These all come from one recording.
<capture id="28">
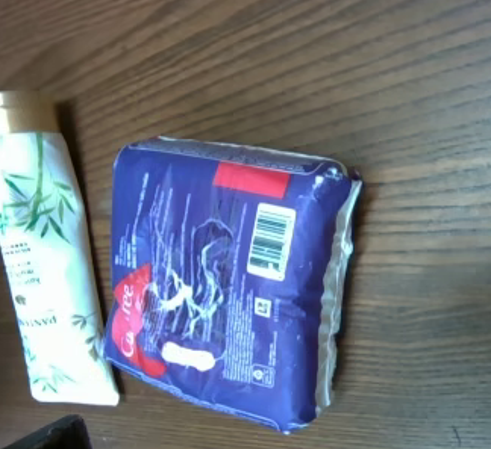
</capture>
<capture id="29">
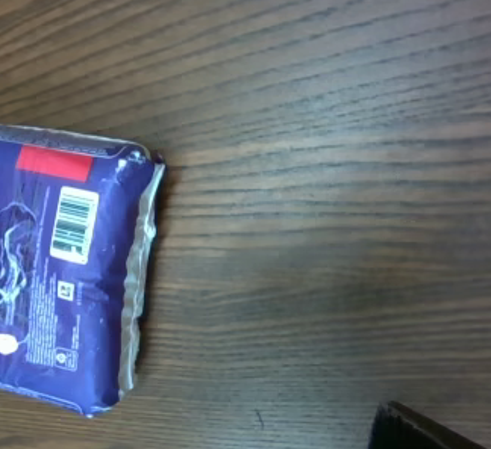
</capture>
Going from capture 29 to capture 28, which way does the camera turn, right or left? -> left
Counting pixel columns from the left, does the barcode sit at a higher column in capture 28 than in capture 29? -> yes
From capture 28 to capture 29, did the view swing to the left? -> no
